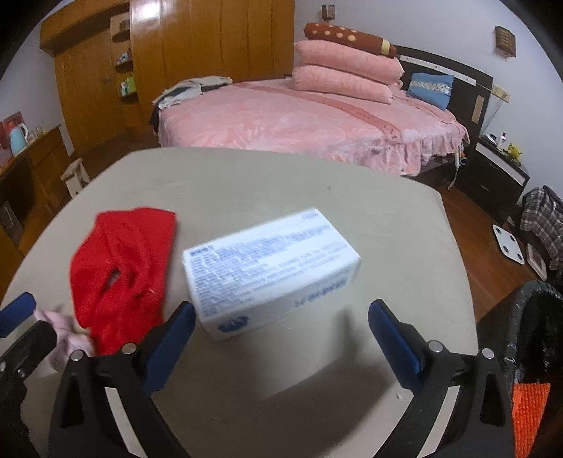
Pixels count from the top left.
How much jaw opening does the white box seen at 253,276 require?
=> Somewhere near 6 centimetres.
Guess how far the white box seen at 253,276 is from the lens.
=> The white box seen at 253,276 sits about 12 centimetres away.
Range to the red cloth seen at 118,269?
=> I'd say 12 centimetres.
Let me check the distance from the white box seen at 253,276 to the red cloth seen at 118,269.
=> They're about 10 centimetres apart.
